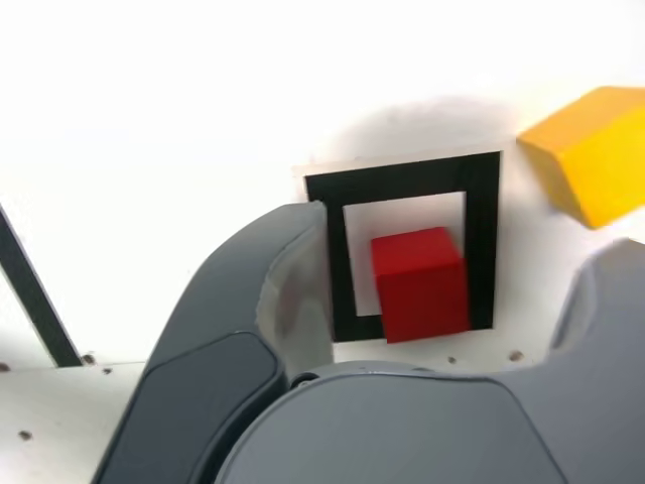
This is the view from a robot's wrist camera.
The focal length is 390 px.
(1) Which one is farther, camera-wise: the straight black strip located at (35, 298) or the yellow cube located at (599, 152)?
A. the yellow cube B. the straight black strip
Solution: B.
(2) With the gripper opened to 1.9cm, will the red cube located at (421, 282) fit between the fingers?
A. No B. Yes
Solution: A.
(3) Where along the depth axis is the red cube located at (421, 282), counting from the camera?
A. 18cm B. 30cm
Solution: A.
